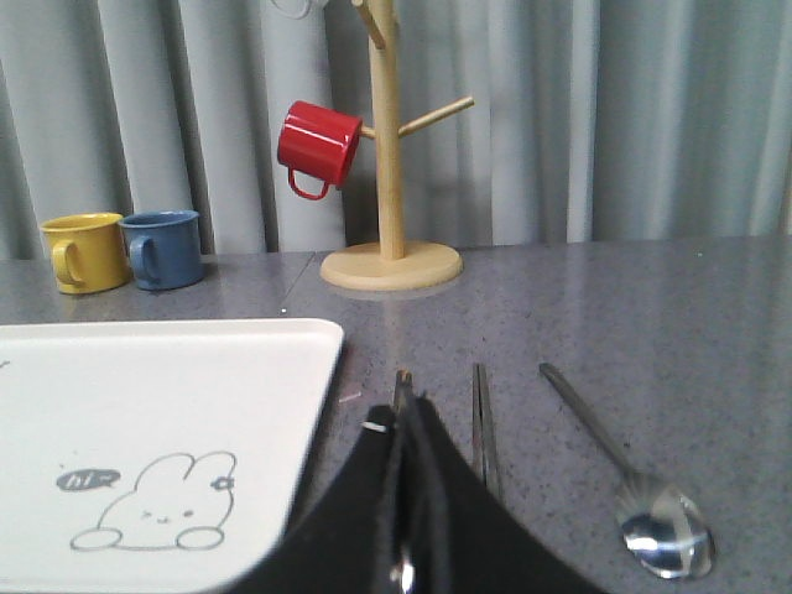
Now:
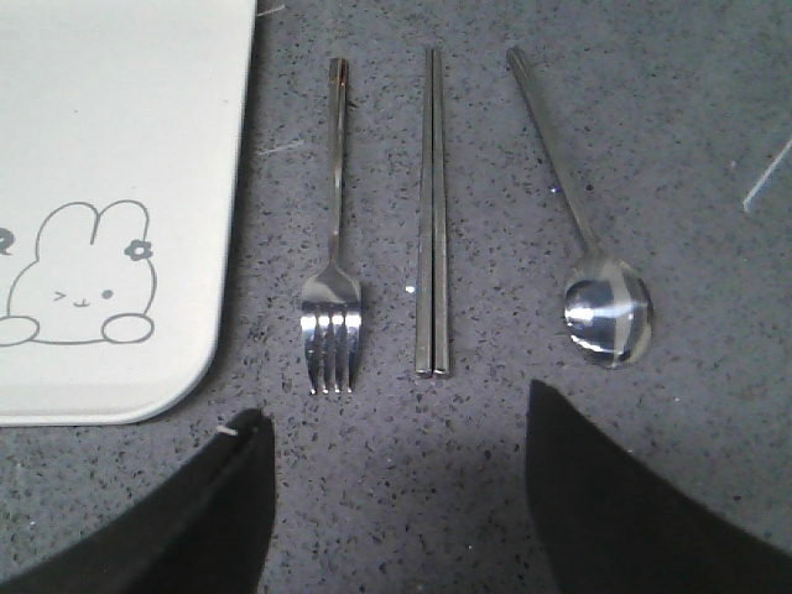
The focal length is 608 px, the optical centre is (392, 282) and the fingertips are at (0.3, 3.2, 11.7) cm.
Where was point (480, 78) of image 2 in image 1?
[519, 380]
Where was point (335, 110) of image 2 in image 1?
[400, 399]
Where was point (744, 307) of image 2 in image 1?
out of view
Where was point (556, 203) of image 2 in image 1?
[597, 455]
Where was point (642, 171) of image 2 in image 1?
[673, 434]
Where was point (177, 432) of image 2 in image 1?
out of view
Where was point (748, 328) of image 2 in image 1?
out of view
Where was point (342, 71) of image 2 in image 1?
[406, 378]
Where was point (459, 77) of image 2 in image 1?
[501, 380]
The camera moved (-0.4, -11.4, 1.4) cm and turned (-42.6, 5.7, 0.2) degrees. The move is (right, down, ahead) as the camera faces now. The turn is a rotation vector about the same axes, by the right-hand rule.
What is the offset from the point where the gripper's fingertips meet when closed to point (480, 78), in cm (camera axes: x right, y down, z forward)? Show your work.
Same point in image 1: (519, 380)
Lens distortion: small
Corrected for the turn = (519, 380) rotated by (42.6, -5.7, -0.2) degrees = (471, -118)
Shift in y = -118 - 78 = -196 px
Pixels from centre = -118 - 282 = -400 px
Depth = (focal length * move down - pixels from centre * move ahead) / shift = (608 * (-11.4) - (-400) * 1.4) / (-196) = (-6931.2 - (-560)) / (-196) = -6371.2 / (-196) = 32.5 cm
Right of the camera = (x - centre x) * depth / focal length = (480 - 392) * 32.5 / 608 = 4.7 cm
Down from the camera = (y - centre y) * depth / focal length = (78 - 282) * 32.5 / 608 = -10.9 cm
From the fingertips = (right, down, depth) - fingertips = (4.7, -10.9, 32.5) - (0.3, 3.2, 11.7) = (4.4, -14.1, 20.8) cm
If I closed now, would that point be between the fingertips? no
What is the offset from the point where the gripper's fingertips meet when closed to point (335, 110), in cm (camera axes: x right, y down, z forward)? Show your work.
Same point in image 1: (400, 399)
Lens distortion: small
Corrected for the turn = (400, 399) rotated by (42.6, -5.7, -0.2) degrees = (332, -95)
Shift in y = -95 - 110 = -205 px
Pixels from centre = -95 - 282 = -377 px
Depth = (focal length * move down - pixels from centre * move ahead) / shift = (608 * (-11.4) - (-377) * 1.4) / (-205) = (-6931.2 - (-527.8)) / (-205) = -6403.4 / (-205) = 31.2 cm
Right of the camera = (x - centre x) * depth / focal length = (335 - 392) * 31.2 / 608 = -2.9 cm
Down from the camera = (y - centre y) * depth / focal length = (110 - 282) * 31.2 / 608 = -8.8 cm
From the fingertips = (right, down, depth) - fingertips = (-2.9, -8.8, 31.2) - (0.3, 3.2, 11.7) = (-3.2, -12.0, 19.5) cm
If I closed now, would that point be between the fingertips? no
